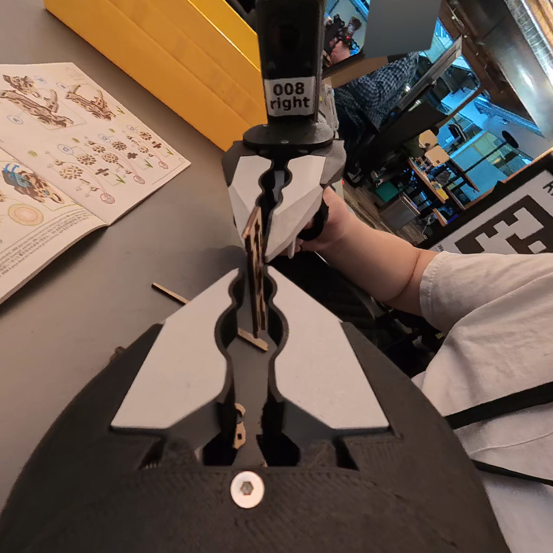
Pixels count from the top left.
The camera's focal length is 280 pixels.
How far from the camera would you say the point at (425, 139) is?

474.4 cm

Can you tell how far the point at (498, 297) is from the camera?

34.0 cm

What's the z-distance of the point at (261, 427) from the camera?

18.6 cm

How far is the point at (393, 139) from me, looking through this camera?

192.9 cm

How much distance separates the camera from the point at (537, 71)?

491.8 cm

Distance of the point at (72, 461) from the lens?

5.2 cm

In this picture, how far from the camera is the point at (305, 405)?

6.7 cm

